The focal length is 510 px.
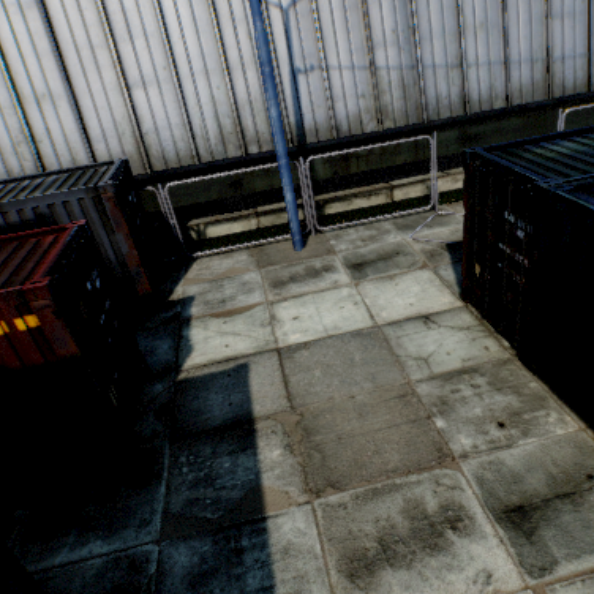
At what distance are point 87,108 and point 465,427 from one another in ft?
45.7

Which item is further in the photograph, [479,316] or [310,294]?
[310,294]

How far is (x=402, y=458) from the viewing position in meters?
6.82

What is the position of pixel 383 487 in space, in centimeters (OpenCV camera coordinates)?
(116, 257, 644)

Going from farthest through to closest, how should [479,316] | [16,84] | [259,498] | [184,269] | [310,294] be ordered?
1. [16,84]
2. [184,269]
3. [310,294]
4. [479,316]
5. [259,498]

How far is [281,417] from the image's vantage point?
26.5ft

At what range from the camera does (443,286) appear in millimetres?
11062

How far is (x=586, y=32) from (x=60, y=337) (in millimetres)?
18067

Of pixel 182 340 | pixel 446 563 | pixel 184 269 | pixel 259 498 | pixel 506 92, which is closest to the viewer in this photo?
pixel 446 563

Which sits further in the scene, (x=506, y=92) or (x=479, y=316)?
(x=506, y=92)

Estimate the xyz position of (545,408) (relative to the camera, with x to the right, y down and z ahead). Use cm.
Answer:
(376, 169, 718)

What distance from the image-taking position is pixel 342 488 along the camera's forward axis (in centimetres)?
655

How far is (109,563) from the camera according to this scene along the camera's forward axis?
6200 mm

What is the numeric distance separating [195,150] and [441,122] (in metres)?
7.71

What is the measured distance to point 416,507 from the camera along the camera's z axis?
19.8 feet

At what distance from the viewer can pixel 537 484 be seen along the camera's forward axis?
6.01 m

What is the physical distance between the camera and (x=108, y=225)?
11418mm

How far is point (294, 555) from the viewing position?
19.0 ft

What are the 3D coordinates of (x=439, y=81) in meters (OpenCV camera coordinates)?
(4.56, -6.64, 16.43)

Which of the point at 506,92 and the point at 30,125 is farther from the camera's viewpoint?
the point at 506,92

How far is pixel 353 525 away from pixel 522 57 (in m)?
16.1

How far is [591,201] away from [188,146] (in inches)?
488

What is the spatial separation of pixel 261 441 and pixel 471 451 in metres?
3.14
